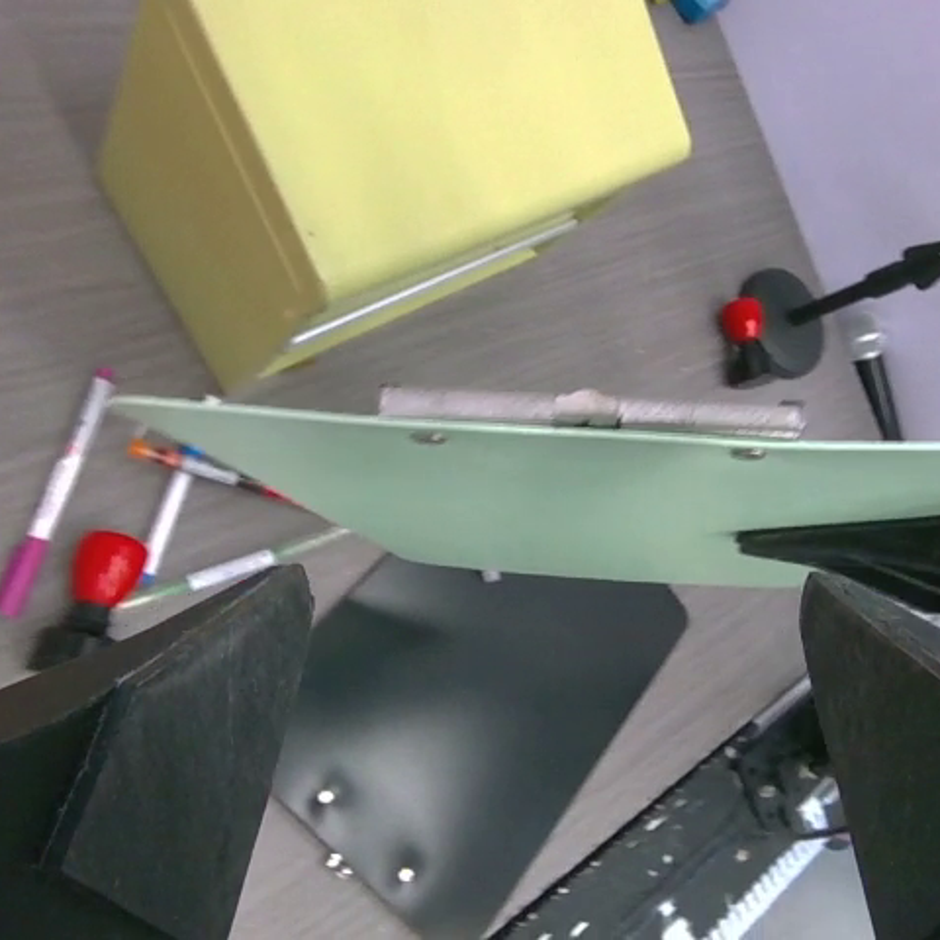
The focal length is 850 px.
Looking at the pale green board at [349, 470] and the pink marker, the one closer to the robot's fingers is the pale green board.
